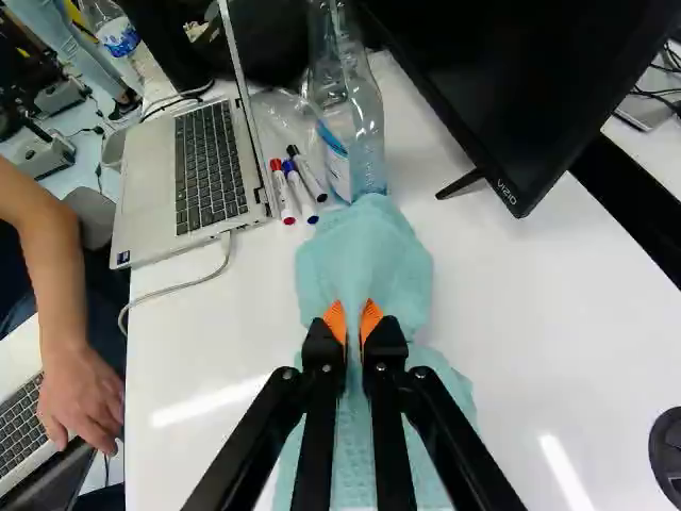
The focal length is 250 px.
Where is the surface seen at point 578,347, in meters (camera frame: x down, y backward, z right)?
(0.079, -0.242, 0.221)

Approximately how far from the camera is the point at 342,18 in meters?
0.193

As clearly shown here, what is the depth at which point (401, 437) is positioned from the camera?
0.313 feet

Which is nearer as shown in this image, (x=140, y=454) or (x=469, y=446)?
(x=469, y=446)

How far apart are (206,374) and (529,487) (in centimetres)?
31.4

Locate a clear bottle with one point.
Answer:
(365, 133)

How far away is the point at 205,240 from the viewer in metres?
0.339

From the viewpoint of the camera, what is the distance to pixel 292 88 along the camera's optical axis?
446 mm

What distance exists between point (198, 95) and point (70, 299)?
428 mm

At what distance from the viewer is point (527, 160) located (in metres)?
0.230

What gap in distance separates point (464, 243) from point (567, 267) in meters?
0.110

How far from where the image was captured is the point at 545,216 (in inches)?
12.06

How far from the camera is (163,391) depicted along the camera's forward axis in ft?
0.875

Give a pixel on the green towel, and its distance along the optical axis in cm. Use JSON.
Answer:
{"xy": [367, 249], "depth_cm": 17.8}

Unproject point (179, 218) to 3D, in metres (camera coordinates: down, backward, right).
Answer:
(-0.066, -0.353, -0.239)

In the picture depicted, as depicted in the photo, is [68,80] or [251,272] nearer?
[251,272]

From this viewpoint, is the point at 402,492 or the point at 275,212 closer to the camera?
the point at 402,492

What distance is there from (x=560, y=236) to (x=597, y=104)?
0.169 metres

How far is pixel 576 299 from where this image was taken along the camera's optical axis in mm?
262
